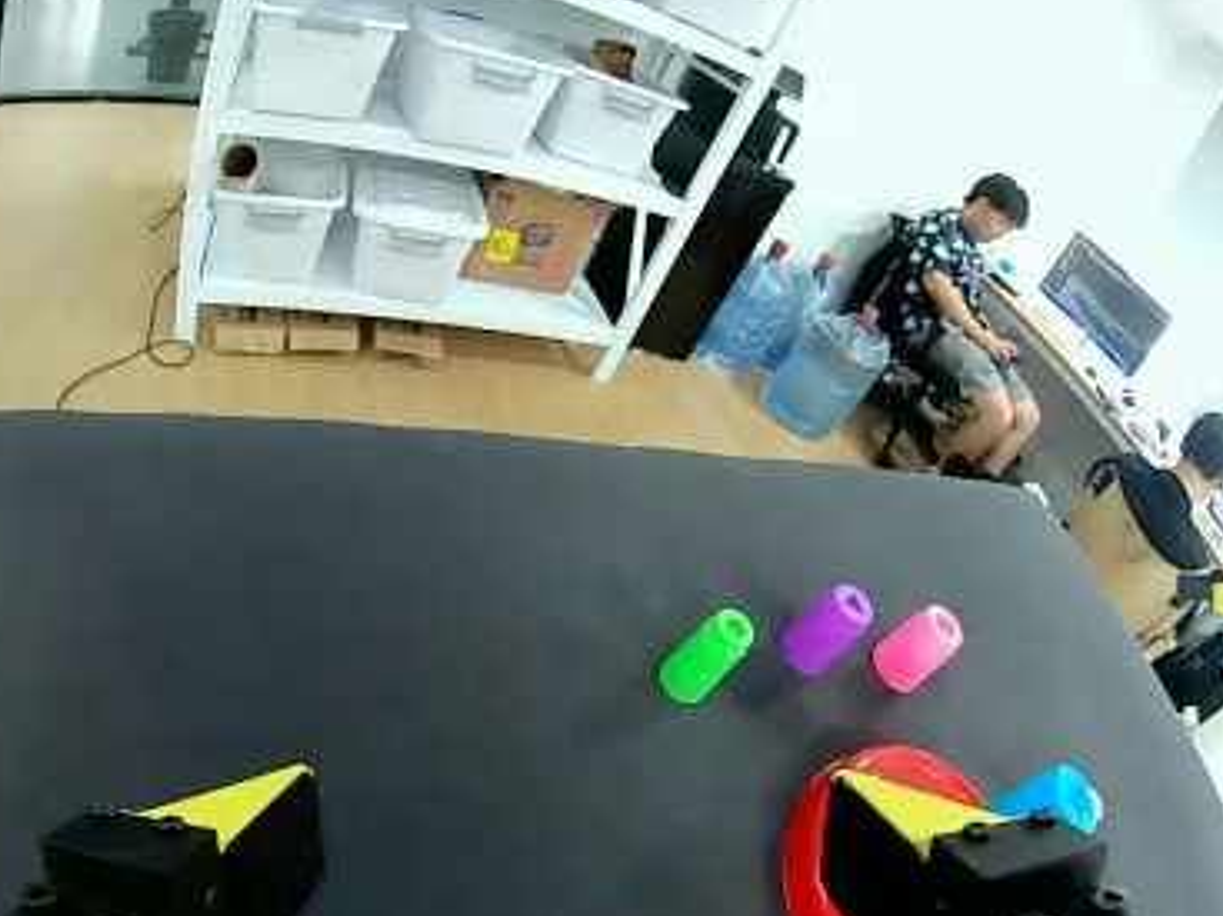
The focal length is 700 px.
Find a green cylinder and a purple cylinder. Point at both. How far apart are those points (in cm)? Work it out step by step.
Green cylinder: at (694, 667), depth: about 34.6 cm
Purple cylinder: at (821, 634), depth: about 39.3 cm
Gap in the image plane: about 8.6 cm
Depth gap = 39.3 - 34.6 = 4.7 cm
Total distance = sqrt(gap in the image plane^2 + depth gap^2) = sqrt(8.6^2 + 4.7^2) = 9.8 cm
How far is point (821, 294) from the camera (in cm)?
211.4
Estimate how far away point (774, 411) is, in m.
2.13
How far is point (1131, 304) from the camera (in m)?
1.98
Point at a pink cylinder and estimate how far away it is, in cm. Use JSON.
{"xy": [924, 641], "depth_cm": 41.2}
